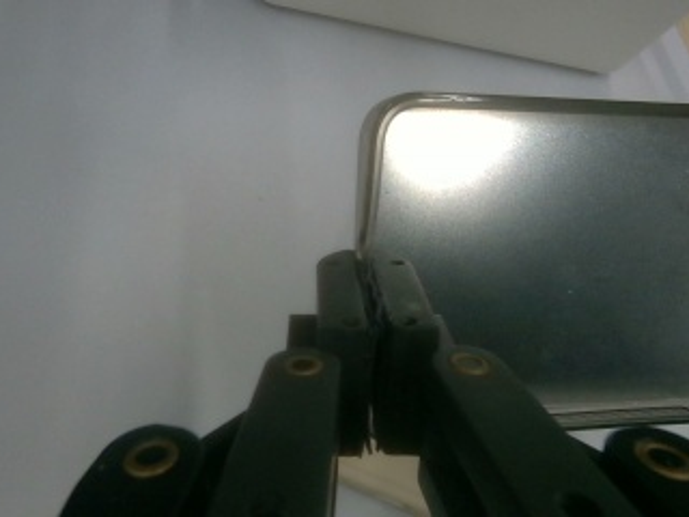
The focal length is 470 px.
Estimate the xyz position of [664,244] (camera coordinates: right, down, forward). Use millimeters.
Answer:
(73, -3, 111)

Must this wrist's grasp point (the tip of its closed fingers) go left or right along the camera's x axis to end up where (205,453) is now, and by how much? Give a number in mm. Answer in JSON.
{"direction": "left", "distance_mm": 19}

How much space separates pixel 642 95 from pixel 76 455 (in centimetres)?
40.6

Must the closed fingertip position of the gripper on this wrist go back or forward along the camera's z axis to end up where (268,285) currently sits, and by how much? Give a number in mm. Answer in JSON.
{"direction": "forward", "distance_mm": 85}

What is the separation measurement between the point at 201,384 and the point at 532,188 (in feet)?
0.440

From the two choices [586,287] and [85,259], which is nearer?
[586,287]

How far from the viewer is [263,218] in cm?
20.9

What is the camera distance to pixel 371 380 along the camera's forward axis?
78mm

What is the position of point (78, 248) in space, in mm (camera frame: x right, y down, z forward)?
(-104, -4, 177)

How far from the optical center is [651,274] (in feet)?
0.376

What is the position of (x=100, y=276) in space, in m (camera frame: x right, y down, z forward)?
(-0.095, 0.007, 0.176)

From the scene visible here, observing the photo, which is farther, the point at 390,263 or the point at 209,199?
the point at 209,199

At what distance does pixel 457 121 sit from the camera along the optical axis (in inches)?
3.58

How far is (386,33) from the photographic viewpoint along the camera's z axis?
28.3 centimetres

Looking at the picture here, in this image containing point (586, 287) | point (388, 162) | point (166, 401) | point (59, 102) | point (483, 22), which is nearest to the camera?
point (388, 162)

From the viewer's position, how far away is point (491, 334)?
112 mm

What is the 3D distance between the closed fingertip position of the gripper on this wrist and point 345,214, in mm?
114

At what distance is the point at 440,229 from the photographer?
0.322ft

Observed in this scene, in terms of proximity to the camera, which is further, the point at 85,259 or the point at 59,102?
the point at 59,102

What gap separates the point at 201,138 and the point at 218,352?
9.9 cm

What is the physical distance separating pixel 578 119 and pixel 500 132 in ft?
0.054

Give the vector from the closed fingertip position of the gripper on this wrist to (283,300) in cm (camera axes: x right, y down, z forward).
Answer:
(-2.8, 1.1, 8.4)

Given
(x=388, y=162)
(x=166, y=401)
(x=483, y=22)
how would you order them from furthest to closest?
(x=483, y=22), (x=166, y=401), (x=388, y=162)

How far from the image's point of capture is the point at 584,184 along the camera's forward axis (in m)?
0.100

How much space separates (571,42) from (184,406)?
0.308 meters

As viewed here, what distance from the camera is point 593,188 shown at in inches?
3.98

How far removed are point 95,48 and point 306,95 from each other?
103 mm
